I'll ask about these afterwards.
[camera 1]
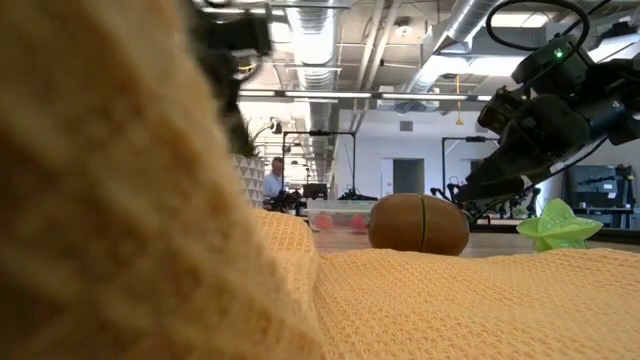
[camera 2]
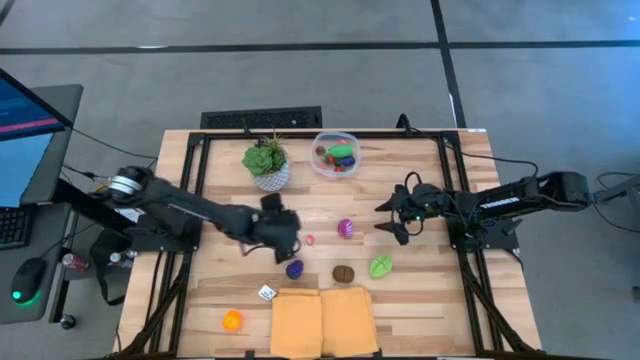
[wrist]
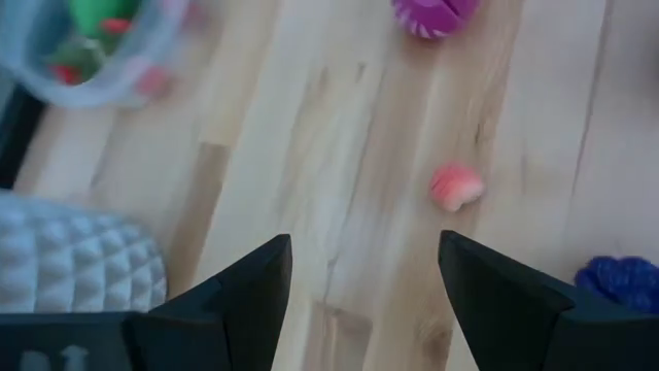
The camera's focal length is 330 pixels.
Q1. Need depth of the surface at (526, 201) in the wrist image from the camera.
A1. The surface at (526, 201) in the wrist image sits about 18.5 cm away.

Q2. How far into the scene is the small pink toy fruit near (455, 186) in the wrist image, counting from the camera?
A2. 17.5 cm from the camera.

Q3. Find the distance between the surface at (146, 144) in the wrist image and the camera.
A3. Approximately 27.8 cm.

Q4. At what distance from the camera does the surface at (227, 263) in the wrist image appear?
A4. It's roughly 23.3 cm from the lens.

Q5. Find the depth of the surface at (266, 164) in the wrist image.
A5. 24.0 cm.

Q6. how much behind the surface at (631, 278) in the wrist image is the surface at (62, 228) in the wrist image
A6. That's about 4.6 cm.

